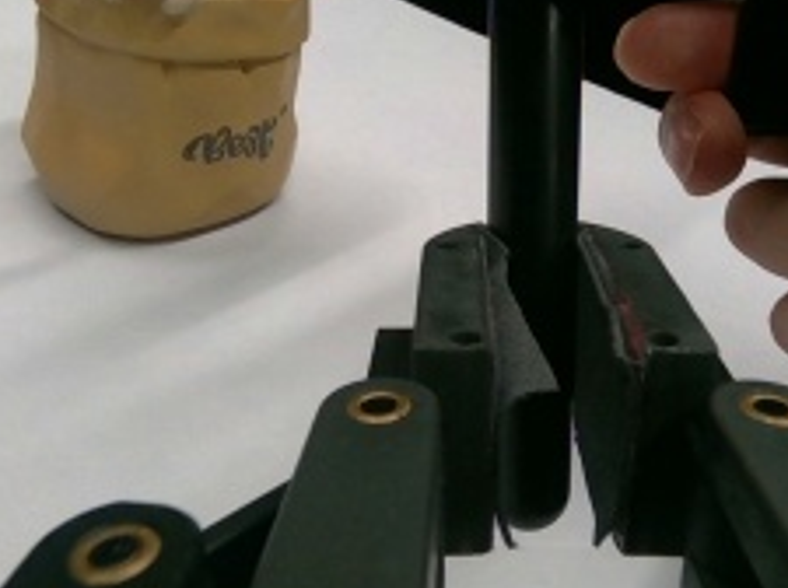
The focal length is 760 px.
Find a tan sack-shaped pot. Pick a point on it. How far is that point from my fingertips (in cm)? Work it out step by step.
Where the fingertips would meet: pixel (520, 306), depth ≈ 11.4 cm
Tan sack-shaped pot: pixel (159, 124), depth ≈ 21.6 cm
Ahead = object depth - fingertip depth = 21.6 - 11.4 = 10.2 cm
Right of the fingertips ≈ -9.4 cm
Down from the fingertips ≈ -4.5 cm
Straight-line distance = sqrt(ahead^2 + right^2 + down^2) = sqrt(10.2^2 + (-9.4)^2 + (-4.5)^2) = 14.6 cm
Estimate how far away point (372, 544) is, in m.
0.053
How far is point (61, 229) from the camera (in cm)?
23.5
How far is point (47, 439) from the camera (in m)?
0.169
